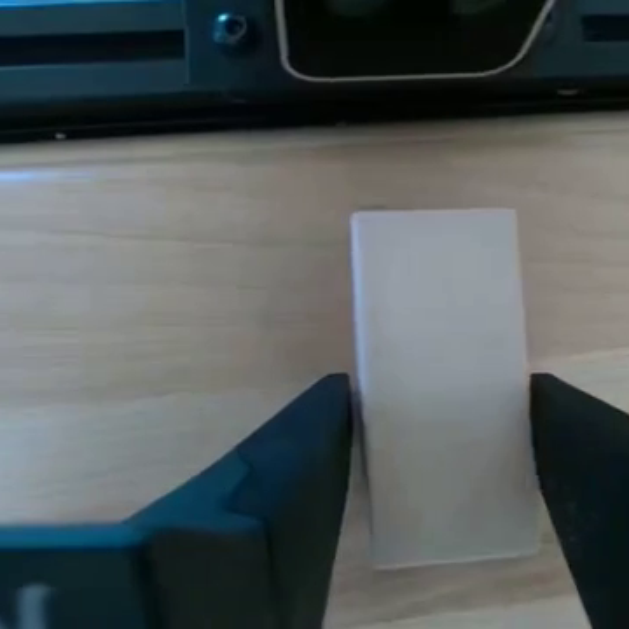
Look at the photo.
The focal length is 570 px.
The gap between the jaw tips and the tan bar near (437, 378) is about 1.7 centimetres.
